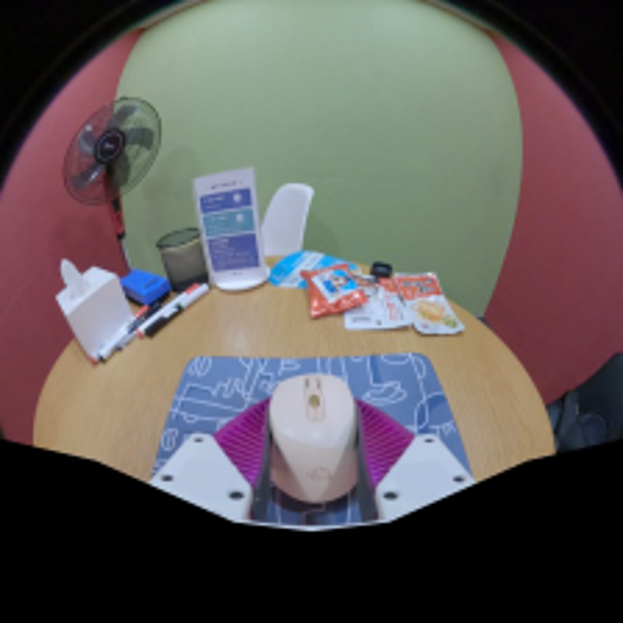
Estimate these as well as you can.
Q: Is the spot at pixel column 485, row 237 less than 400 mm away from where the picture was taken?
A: no
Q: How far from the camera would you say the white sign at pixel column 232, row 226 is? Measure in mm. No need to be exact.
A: 356 mm
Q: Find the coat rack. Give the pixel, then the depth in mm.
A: no coat rack in view
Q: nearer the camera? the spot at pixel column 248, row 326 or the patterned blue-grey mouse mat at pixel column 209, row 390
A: the patterned blue-grey mouse mat at pixel column 209, row 390
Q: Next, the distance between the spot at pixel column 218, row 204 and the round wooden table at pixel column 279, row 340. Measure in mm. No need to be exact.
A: 231 mm
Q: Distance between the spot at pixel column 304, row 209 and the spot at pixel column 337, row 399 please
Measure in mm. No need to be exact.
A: 686 mm
